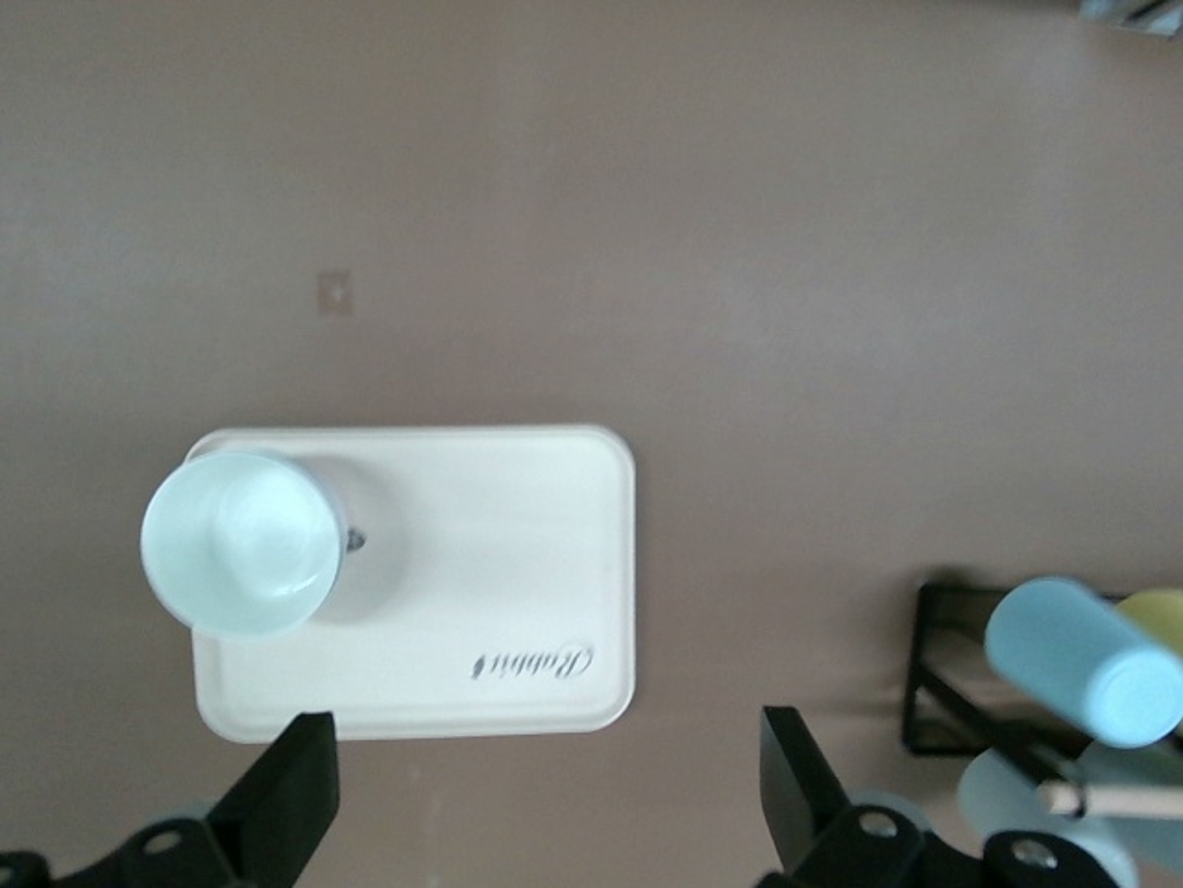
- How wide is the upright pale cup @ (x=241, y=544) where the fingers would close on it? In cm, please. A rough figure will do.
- About 12 cm.
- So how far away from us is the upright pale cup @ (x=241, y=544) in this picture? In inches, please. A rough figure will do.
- About 19 in from the camera.
